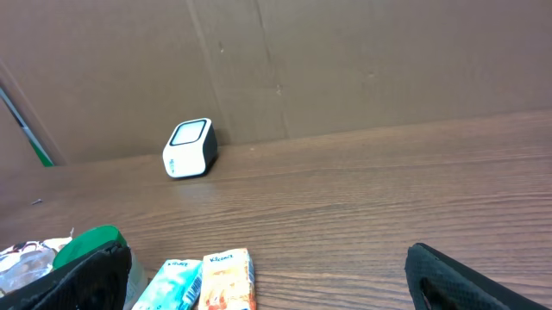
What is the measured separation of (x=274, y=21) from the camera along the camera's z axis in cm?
54.3

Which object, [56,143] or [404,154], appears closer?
[404,154]

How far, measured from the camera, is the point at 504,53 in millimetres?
477

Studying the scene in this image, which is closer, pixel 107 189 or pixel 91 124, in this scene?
pixel 107 189

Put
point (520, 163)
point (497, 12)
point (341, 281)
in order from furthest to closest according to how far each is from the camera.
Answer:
point (497, 12), point (520, 163), point (341, 281)

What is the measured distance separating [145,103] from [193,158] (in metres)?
0.271

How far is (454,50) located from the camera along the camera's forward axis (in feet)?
1.616

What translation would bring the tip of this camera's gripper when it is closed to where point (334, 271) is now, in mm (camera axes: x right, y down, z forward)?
(65, 91, 204)

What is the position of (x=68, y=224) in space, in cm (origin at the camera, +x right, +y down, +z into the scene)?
(-38.8, 13.4, 52.6)

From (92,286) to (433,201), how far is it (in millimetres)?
381

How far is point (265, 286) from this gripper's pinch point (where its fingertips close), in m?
0.235

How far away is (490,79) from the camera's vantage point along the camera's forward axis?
500 mm

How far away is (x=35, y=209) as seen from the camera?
62.2 cm

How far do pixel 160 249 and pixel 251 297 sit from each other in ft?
0.619

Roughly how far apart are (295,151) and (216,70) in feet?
0.839

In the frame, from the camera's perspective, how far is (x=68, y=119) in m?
0.820

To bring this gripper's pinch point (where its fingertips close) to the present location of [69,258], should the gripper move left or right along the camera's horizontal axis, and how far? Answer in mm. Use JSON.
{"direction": "left", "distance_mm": 210}

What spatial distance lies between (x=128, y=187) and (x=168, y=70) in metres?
0.283

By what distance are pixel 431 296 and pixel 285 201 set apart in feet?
1.152

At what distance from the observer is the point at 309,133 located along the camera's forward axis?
2.099ft

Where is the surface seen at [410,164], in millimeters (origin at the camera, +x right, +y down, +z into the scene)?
(218, 16, 443)

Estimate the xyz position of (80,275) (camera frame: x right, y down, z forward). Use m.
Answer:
(-0.048, 0.030, 0.069)

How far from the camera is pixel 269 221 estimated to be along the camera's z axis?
39.8 cm

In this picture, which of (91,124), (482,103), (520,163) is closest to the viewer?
(520,163)

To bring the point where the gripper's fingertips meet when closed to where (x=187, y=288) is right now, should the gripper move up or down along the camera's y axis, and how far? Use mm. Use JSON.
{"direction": "down", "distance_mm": 107}

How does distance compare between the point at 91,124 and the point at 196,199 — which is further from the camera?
the point at 91,124

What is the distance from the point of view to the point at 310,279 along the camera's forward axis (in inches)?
11.73
